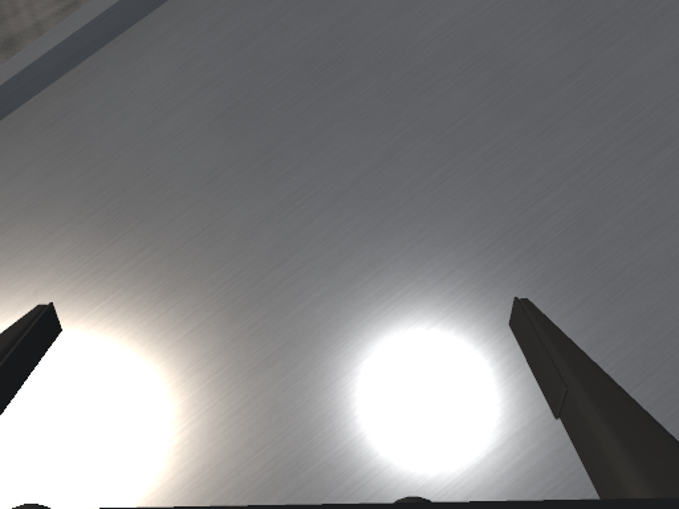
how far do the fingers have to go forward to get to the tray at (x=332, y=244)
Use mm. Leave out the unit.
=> 24
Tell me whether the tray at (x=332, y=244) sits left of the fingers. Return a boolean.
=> False
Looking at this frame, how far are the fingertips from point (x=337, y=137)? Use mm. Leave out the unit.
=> 53
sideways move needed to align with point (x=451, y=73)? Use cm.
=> 4.2 to the right
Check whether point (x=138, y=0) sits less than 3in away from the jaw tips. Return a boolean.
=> False
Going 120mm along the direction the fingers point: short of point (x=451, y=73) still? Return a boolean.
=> False
